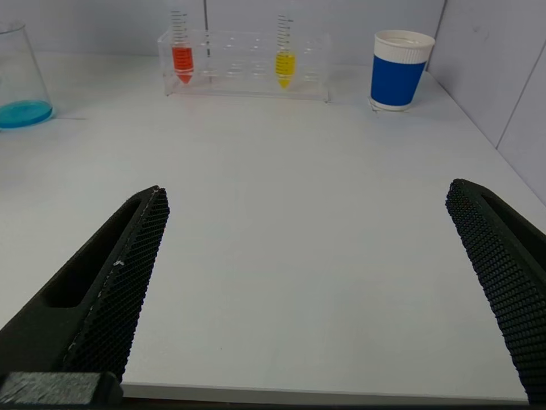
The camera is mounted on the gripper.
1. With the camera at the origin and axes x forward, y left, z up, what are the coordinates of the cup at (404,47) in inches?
(17.9, -6.1, 7.9)
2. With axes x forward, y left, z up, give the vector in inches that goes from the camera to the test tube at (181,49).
(20.1, 5.3, 8.8)
